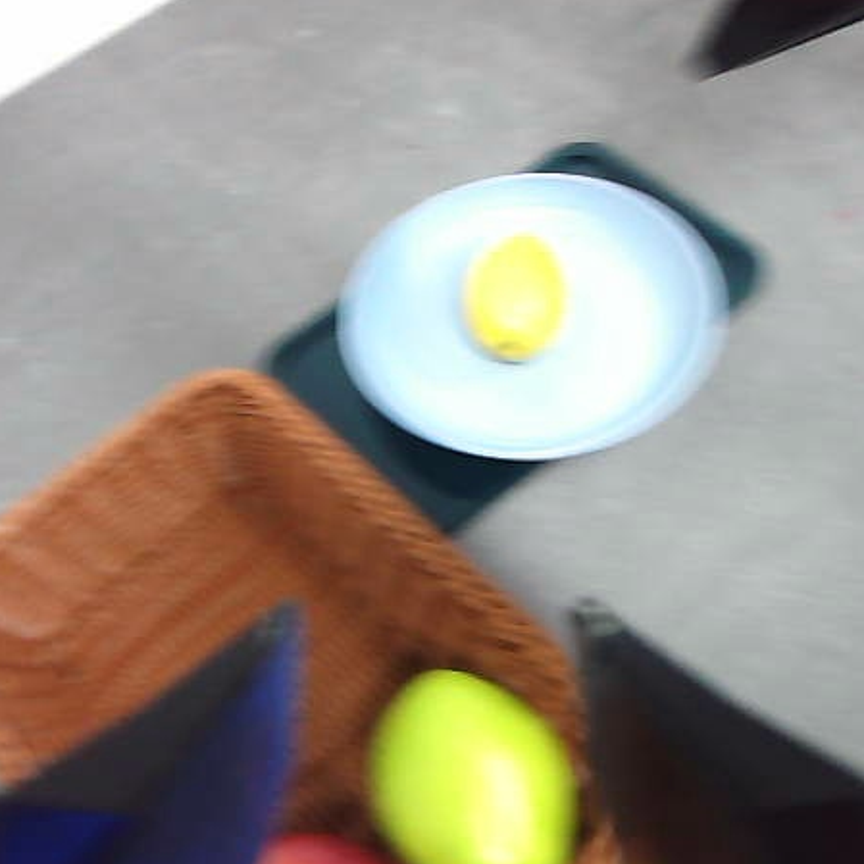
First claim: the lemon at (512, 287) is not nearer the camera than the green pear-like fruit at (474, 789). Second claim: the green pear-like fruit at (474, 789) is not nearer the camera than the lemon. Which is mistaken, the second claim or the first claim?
the second claim
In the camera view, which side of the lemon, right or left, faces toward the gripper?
left
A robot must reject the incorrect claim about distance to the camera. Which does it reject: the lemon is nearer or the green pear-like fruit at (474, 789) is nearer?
the lemon is nearer
